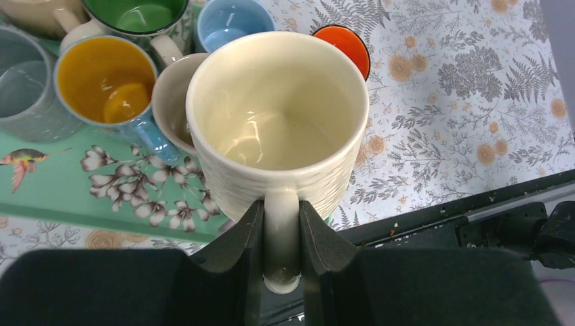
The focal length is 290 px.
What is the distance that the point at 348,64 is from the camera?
15.3cm

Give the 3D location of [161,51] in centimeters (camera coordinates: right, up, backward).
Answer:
(-11.7, 10.5, -26.6)

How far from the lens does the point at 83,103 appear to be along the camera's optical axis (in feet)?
0.926

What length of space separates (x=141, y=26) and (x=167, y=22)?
1.27 inches

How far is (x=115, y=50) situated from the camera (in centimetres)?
27.5

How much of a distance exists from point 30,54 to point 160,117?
202 millimetres

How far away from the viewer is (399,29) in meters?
0.495

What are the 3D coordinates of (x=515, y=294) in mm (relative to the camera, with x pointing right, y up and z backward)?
(24, -14, -31)

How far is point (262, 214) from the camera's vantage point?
0.394ft

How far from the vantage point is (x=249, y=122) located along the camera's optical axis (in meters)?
0.196

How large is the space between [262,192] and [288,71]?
0.264ft

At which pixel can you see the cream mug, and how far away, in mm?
[278, 115], 198 mm

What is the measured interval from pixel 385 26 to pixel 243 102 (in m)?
0.409

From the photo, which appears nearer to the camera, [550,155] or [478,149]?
[478,149]

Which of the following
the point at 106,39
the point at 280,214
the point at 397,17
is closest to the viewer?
the point at 280,214

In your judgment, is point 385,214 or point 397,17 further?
point 397,17

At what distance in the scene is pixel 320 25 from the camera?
456 millimetres

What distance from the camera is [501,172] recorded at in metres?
0.522
